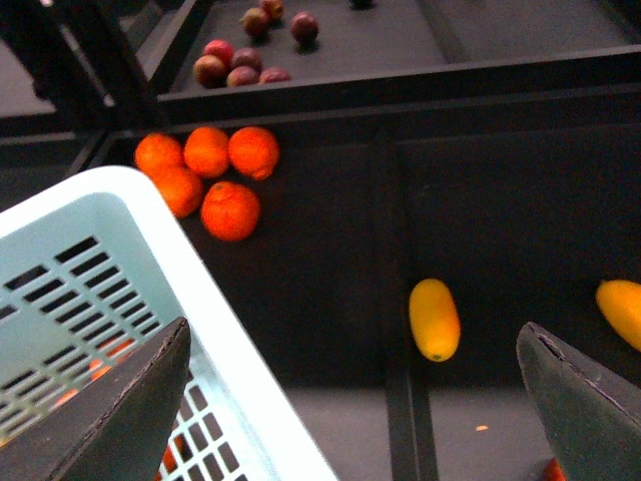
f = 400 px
(1) From the camera, how far is the surface at x=376, y=372 in centimeters?
Solution: Depth: 51.4 cm.
(2) In this picture, how far from the camera is the surface at x=411, y=390 in centimeters?
Solution: Roughly 47.6 cm from the viewpoint.
(3) From the surface at x=174, y=118, how far is the surface at x=411, y=390 in centimeters?
Solution: Straight line: 76.5 cm.
(4) How do the surface at x=174, y=118 and the surface at x=300, y=47 compare, which is closer to the camera?
Solution: The closer one is the surface at x=174, y=118.
